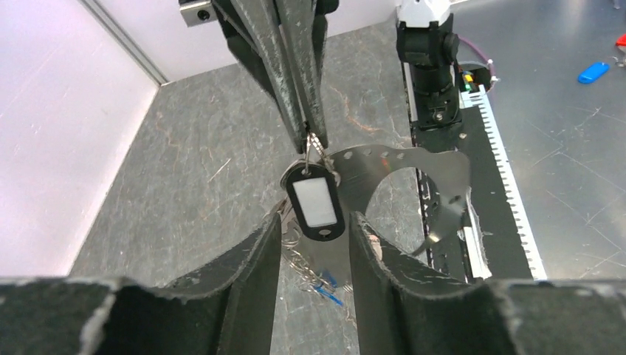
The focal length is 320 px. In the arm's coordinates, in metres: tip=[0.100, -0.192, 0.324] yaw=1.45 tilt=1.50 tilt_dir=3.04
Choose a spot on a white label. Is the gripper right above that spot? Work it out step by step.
White label: pixel (311, 188)
Spot straight below the gripper: (313, 218)
Error right in the image ~ 0.006 m
Error up in the image ~ 0.004 m
Image right, in the arm's axes = (cos(yaw), sin(yaw)) = (cos(1.45), sin(1.45)) = (0.121, 0.993)
Image up, in the arm's axes = (-sin(yaw), cos(yaw)) = (-0.993, 0.121)
Move = error right * image right + error up * image up = 0.006 * (0.121, 0.993) + 0.004 * (-0.993, 0.121) = (-0.003, 0.006) m
New position = tip + move = (0.100, -0.192) + (-0.003, 0.006) = (0.097, -0.186) m
Length of the move = sqrt((-0.003)**2 + 0.006**2) = 0.007 m
Lined up (within 0.02 m)? 0.007 < 0.02, so yes
